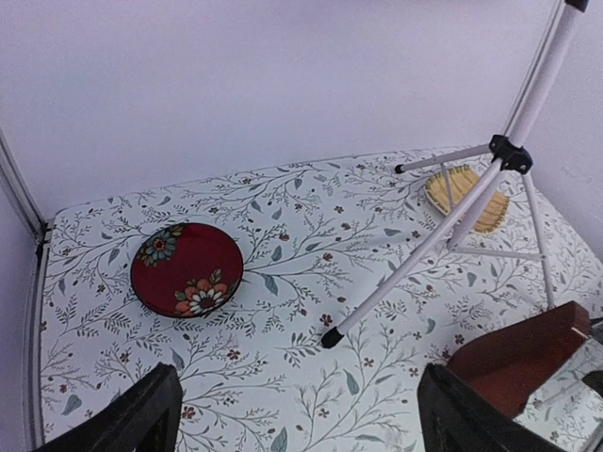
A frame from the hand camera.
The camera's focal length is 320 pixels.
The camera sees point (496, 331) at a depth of thirty centimetres.
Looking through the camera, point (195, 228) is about forty-seven centimetres away.
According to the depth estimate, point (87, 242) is forty-four centimetres from the camera.
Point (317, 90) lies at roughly fifty-three centimetres from the camera.
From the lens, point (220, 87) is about forty-six centimetres away.
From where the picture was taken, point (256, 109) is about fifty-one centimetres away.
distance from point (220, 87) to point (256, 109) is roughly eight centimetres
